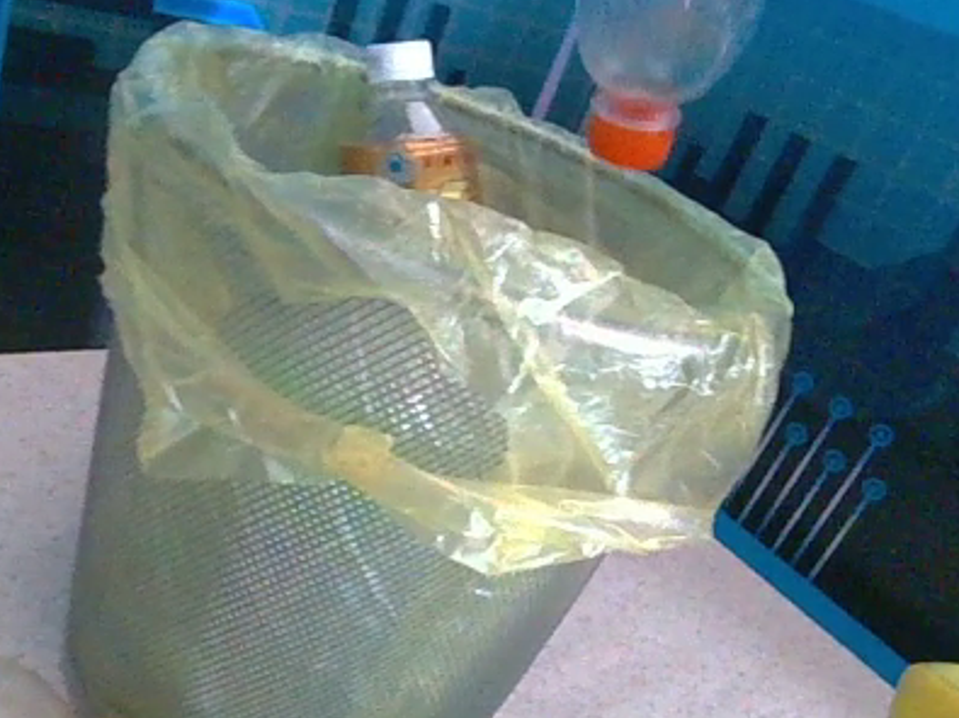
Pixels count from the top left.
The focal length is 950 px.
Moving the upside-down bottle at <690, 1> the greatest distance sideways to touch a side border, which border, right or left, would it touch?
left
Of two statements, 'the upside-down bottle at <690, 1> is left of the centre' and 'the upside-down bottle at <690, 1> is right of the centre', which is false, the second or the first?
the first
